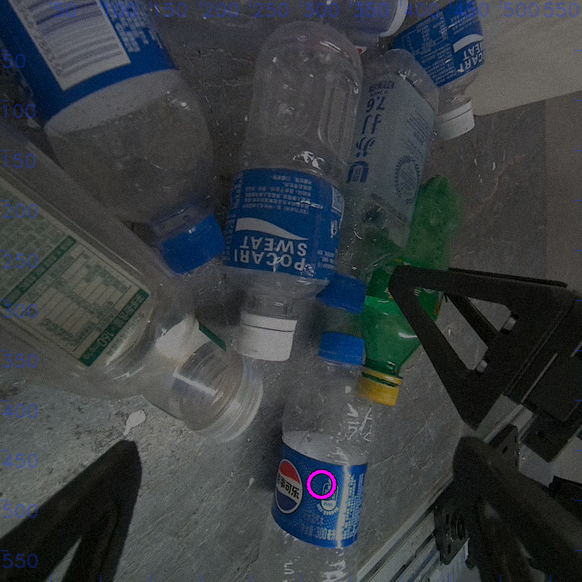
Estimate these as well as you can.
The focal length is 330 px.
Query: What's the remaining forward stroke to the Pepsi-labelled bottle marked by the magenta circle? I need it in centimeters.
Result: 5.7
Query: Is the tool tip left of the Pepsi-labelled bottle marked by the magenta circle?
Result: yep
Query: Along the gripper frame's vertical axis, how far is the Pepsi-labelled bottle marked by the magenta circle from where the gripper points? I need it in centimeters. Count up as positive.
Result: -9.9
